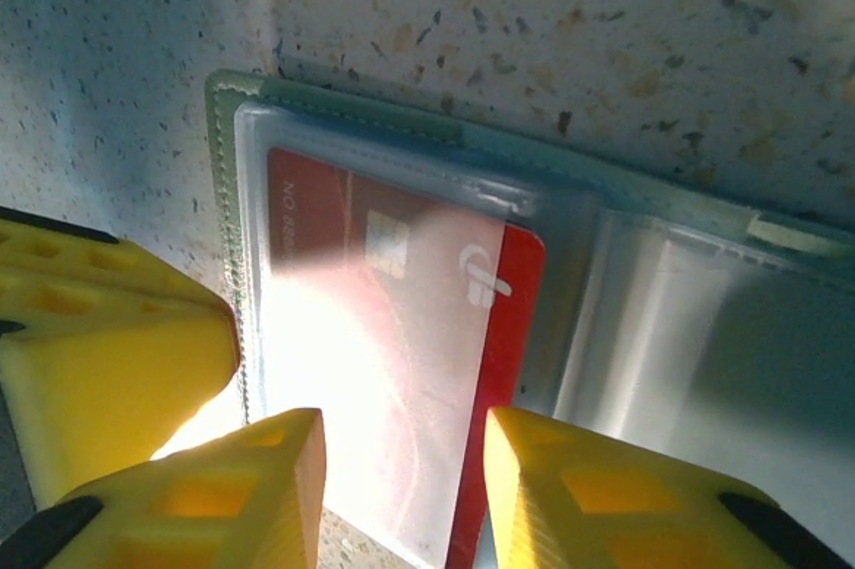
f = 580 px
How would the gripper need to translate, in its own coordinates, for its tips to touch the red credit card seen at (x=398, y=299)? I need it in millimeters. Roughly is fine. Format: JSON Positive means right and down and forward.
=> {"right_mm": -1, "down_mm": -16, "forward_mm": 16}
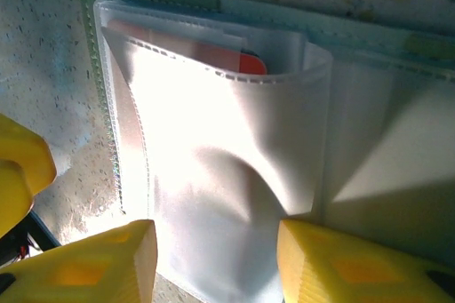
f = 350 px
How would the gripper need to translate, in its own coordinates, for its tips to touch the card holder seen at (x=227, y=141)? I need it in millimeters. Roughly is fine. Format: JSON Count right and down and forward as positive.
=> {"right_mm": 2, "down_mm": -27, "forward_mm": 5}
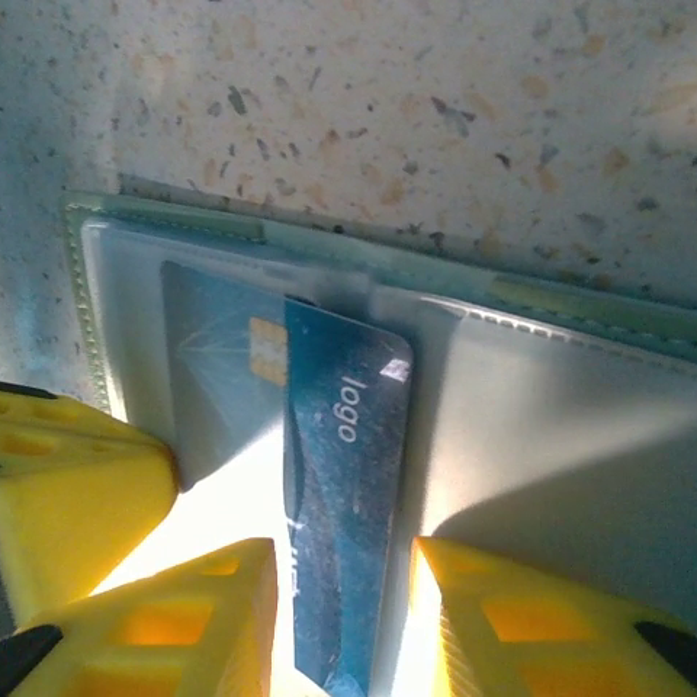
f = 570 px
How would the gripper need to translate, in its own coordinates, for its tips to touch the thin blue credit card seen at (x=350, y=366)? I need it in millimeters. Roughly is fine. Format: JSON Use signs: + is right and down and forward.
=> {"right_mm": 1, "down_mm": -33, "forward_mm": 8}
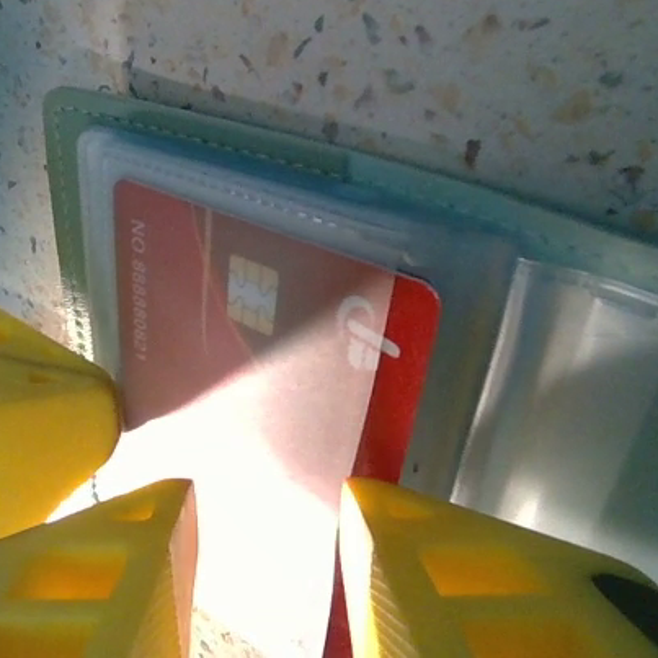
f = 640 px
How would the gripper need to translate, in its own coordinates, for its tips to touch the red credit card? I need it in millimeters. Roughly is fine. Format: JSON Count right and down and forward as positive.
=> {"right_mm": 1, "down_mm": -21, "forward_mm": 10}
